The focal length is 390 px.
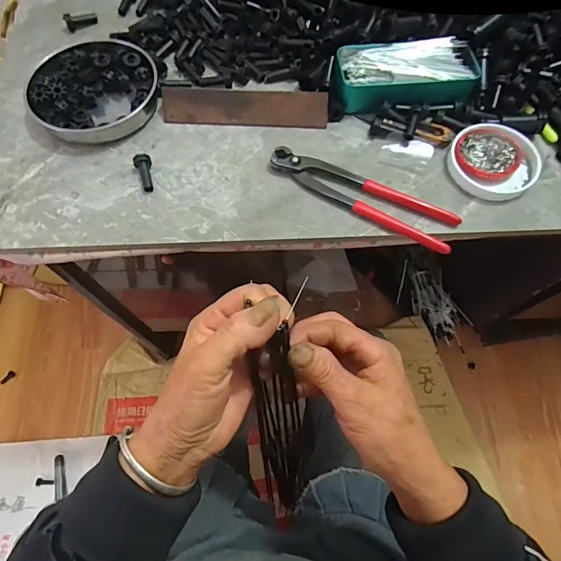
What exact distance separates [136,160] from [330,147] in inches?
8.19

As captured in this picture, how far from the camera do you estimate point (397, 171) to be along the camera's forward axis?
41.9cm

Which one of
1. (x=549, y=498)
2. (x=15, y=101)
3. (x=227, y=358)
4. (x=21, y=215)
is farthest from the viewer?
(x=549, y=498)

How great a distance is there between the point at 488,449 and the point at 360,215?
0.97 metres

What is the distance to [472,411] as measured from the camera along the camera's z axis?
1.08m

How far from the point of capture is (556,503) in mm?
1028

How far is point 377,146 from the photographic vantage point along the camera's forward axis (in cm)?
43.4

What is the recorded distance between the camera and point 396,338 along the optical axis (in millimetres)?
1147

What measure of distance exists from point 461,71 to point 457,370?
2.985 ft

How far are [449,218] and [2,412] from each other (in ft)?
4.08

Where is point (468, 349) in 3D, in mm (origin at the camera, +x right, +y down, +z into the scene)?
(561, 206, 1156)

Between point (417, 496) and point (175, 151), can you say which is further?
point (175, 151)

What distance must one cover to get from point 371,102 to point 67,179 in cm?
34.3

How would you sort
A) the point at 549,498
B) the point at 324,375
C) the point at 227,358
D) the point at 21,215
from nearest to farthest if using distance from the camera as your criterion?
the point at 227,358 → the point at 324,375 → the point at 21,215 → the point at 549,498

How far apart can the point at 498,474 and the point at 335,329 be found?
105.4cm

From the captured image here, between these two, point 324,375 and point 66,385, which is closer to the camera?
point 324,375

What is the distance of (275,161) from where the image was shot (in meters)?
0.41

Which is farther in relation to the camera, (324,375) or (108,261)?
(108,261)

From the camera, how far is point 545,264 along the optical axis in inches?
28.84

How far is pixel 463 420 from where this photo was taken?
107.3 centimetres

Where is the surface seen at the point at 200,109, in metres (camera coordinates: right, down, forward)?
(-0.092, -0.195, 0.442)

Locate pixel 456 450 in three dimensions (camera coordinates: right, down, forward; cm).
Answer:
(47.4, 45.9, 104.5)

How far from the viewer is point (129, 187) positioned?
0.41 metres
